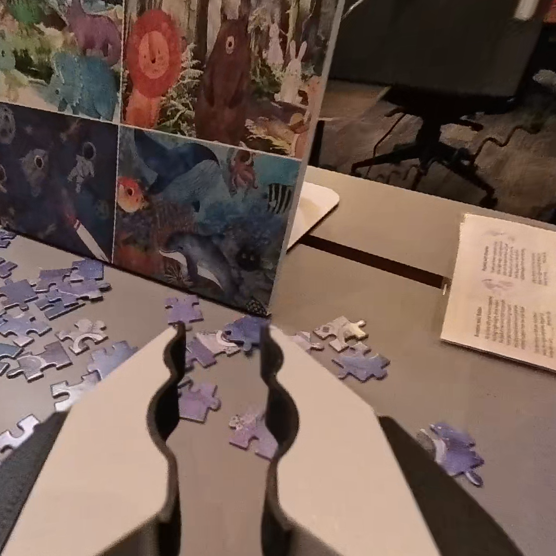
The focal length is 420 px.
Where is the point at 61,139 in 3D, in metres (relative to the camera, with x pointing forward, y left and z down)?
(0.363, 0.184, -0.111)

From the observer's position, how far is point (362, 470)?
0.08 metres

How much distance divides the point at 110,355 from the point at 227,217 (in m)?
0.13

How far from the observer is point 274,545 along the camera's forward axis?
6.8cm

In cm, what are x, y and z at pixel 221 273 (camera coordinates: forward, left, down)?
(33.1, 4.6, 0.0)

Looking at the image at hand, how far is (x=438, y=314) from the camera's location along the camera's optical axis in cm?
35.0

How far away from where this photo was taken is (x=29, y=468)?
68mm

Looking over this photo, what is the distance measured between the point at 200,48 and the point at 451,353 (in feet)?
0.88

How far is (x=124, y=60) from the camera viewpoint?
1.084 feet

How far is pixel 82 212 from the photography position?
0.37 meters

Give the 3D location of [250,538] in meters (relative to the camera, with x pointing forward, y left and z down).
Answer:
(0.184, 0.013, 0.128)

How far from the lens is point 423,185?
2325mm

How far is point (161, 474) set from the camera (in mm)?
70

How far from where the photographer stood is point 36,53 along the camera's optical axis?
356mm
